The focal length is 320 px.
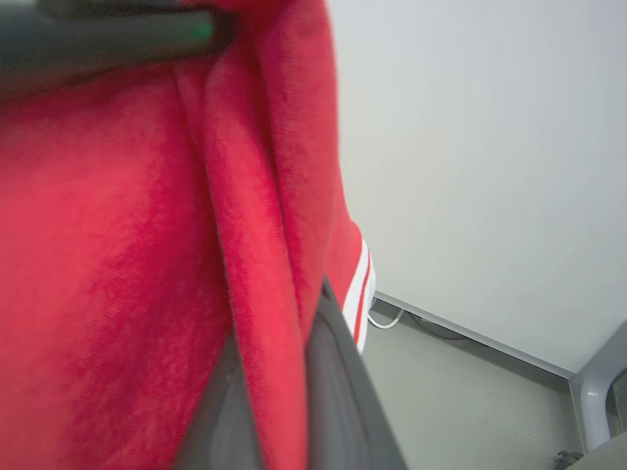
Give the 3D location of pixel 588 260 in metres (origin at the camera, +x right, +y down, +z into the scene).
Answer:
(0.420, 0.038, 0.503)

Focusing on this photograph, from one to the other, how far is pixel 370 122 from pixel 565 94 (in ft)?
0.874

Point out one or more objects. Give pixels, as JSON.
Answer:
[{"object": "white trim band", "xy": [360, 286]}]

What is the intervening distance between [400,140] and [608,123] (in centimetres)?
26.9

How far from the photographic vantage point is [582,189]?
1.528 feet

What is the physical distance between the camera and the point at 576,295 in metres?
0.535

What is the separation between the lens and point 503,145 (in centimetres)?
48.5

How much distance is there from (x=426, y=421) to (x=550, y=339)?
0.268 metres

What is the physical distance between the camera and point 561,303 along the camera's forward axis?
0.551 meters

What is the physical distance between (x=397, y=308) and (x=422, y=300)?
120 mm

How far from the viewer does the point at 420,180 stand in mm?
563

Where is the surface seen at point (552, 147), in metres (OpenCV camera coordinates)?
(0.334, -0.122, 0.459)

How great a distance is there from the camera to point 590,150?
1.449ft

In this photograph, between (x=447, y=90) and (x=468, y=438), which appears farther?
(x=468, y=438)

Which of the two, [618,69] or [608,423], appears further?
[608,423]

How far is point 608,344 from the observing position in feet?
1.790

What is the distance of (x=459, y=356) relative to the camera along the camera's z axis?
697 mm

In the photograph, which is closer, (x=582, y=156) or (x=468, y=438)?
(x=582, y=156)
